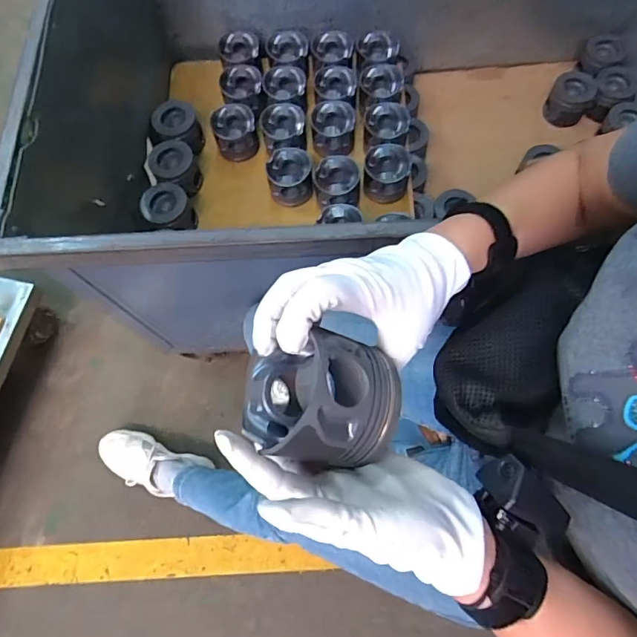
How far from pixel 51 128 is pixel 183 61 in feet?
1.259

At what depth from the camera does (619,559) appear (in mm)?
253

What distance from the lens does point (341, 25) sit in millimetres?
1017

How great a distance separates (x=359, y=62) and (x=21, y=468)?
3.848 ft

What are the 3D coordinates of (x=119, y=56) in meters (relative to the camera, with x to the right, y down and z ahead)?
(-0.436, -0.573, 1.001)

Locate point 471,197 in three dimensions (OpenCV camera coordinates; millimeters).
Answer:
(315, -251, 944)

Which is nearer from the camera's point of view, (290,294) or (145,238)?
(290,294)

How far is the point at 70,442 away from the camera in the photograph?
1105mm

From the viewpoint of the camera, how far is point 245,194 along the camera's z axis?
97.6 cm

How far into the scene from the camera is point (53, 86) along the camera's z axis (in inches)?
38.76

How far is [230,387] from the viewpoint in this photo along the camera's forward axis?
1.145 meters

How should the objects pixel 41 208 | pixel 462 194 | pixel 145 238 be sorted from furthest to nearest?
pixel 462 194 → pixel 41 208 → pixel 145 238

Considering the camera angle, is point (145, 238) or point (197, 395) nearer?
point (145, 238)

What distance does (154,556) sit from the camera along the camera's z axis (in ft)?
3.279

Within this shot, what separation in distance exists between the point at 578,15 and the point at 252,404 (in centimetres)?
114.2

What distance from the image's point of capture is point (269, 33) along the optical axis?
3.366 feet

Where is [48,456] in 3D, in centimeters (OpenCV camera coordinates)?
(-63.7, 32.5, 108.0)

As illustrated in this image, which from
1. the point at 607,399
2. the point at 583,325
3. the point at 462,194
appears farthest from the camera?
the point at 462,194

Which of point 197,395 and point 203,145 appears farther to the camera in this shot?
point 197,395

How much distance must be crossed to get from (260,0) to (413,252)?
0.890 meters

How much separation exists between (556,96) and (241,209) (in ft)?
2.424

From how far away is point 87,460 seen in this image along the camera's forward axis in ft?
3.585

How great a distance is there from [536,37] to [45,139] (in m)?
1.040
